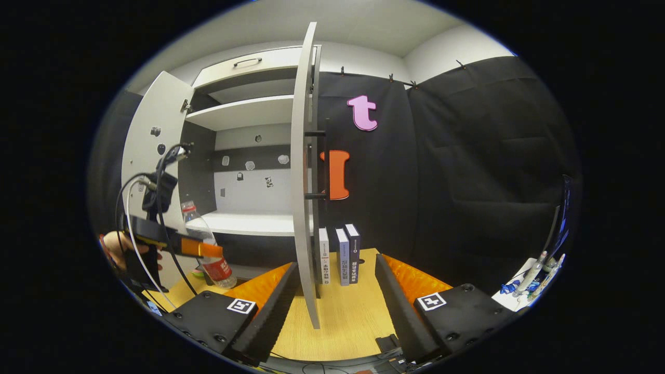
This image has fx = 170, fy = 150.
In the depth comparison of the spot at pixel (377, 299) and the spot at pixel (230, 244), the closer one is the spot at pixel (377, 299).
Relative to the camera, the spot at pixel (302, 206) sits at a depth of 20.4 centimetres.
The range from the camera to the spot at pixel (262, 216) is 61.8 centimetres.
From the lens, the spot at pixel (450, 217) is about 77.8 centimetres away.
